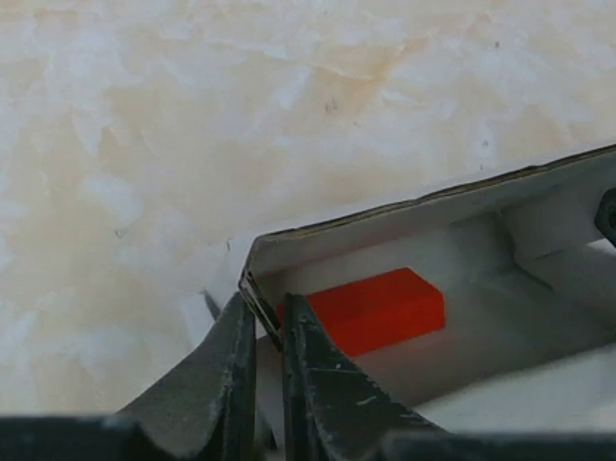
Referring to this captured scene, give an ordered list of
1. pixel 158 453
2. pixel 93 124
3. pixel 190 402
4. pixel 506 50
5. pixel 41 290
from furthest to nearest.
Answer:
pixel 506 50, pixel 93 124, pixel 41 290, pixel 190 402, pixel 158 453

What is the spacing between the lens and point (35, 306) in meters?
0.212

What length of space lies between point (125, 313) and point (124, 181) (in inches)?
2.05

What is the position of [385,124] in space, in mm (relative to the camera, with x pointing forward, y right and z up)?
(264, 32, 44)

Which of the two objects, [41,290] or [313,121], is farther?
[313,121]

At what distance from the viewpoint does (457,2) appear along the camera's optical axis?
11.74 inches

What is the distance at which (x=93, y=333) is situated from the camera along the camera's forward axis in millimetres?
212

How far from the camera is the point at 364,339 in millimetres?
218

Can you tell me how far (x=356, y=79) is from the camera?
27.1cm

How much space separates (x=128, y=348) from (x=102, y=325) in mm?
12

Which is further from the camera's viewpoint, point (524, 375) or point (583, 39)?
point (583, 39)

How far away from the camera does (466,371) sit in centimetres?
22.8

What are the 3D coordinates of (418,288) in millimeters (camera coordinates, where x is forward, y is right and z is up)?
(226, 39, -21)

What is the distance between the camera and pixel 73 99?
0.247 meters

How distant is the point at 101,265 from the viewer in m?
0.222

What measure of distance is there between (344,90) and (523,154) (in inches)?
3.13

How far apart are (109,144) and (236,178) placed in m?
0.051

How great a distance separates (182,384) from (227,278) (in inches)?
5.34

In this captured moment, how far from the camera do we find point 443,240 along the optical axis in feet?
0.804

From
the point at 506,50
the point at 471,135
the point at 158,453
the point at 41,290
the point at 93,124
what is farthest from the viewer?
the point at 506,50

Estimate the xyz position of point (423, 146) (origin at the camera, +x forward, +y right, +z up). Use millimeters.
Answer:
(263, 47, 35)

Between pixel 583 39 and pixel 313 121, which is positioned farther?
pixel 583 39

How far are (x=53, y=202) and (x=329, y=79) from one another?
12.4 cm
